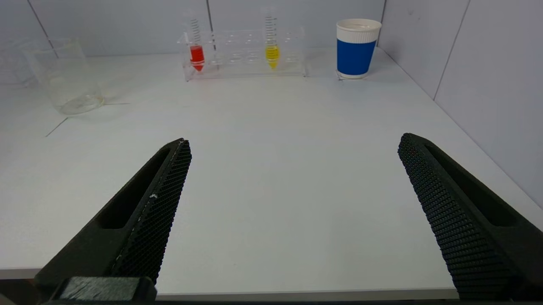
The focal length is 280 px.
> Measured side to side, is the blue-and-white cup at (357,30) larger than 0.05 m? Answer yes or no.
Yes
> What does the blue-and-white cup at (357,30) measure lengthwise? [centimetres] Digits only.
11.1
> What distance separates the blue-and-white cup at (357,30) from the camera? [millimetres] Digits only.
457
